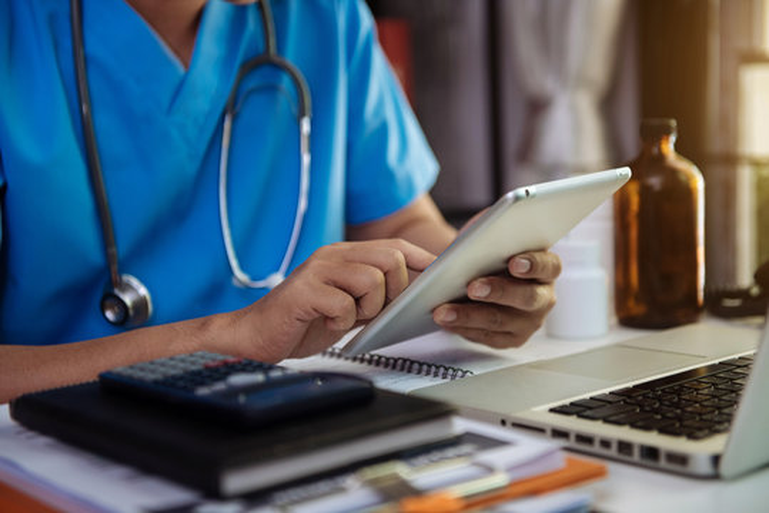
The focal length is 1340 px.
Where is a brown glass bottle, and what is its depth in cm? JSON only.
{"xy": [659, 235], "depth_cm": 101.6}
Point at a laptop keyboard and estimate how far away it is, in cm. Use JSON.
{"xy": [672, 401], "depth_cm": 73.7}
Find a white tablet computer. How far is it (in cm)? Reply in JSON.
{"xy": [488, 252], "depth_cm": 84.7}
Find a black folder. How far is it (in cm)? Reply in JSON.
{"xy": [233, 446], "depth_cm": 61.0}
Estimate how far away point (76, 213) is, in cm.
105.6
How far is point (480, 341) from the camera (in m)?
0.936
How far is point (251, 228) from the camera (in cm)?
118.5
